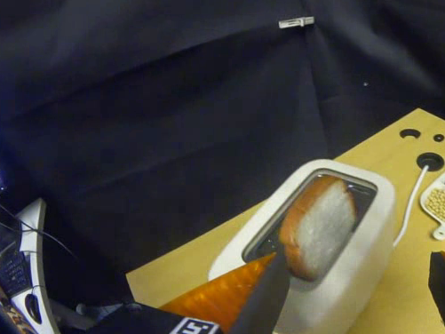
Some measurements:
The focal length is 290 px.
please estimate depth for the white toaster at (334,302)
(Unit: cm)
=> 20.5 cm.
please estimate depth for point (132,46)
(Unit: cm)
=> 63.2 cm.
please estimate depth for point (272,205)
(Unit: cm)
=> 30.9 cm.
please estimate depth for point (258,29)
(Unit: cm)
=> 71.8 cm.
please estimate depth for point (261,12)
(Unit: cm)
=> 69.2 cm.
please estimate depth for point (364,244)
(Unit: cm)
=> 23.1 cm.
